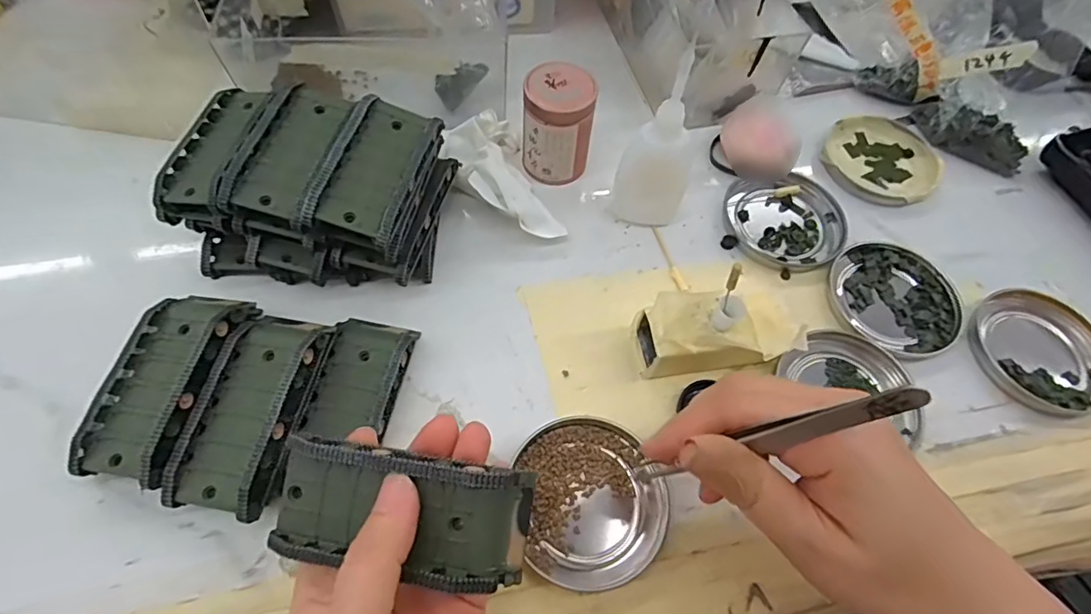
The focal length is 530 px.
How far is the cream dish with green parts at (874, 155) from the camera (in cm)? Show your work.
Edges: (821, 161), (942, 161)
Physical size ≈ 8.8 cm
Apparent size = 942 - 821 = 121 px
Distance from the camera = focal length × physical size / apparent size = 530 × 8.8 / 121 = 38.5 cm
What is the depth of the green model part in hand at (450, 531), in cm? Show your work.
Edges: (283, 498), (526, 538)
Physical size ≈ 9.3 cm
Apparent size = √((526 - 283)² + (538 - 498)²) = 246 px
Distance from the camera = focal length × physical size / apparent size = 530 × 9.3 / 246 = 20.0 cm
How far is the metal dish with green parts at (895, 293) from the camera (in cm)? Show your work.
Edges: (830, 302), (961, 302)
Physical size ≈ 8.1 cm
Apparent size = 961 - 830 = 131 px
Distance from the camera = focal length × physical size / apparent size = 530 × 8.1 / 131 = 32.8 cm
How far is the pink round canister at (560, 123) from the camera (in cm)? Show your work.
Edges: (561, 61), (558, 185)
Physical size ≈ 8.0 cm
Apparent size = √((561 - 558)² + (185 - 61)²) = 124 px
Distance from the camera = focal length × physical size / apparent size = 530 × 8.0 / 124 = 34.2 cm
